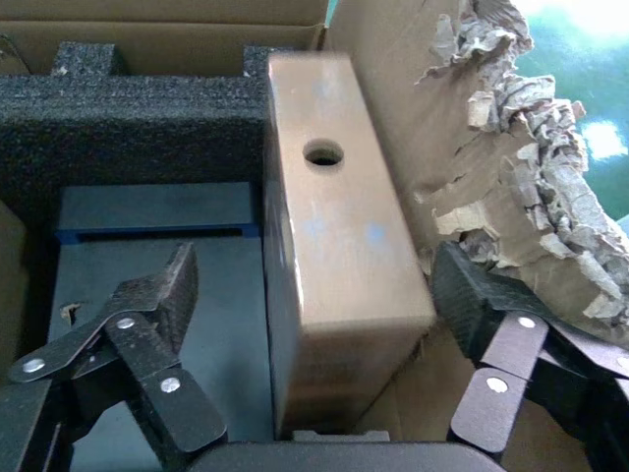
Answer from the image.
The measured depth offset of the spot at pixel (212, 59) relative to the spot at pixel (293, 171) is 16.3 cm.
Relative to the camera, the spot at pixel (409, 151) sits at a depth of 19.7 cm.
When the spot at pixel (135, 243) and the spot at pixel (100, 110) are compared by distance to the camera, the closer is the spot at pixel (100, 110).
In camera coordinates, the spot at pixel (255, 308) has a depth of 31.9 cm.
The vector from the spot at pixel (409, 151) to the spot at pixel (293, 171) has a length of 5.4 cm.
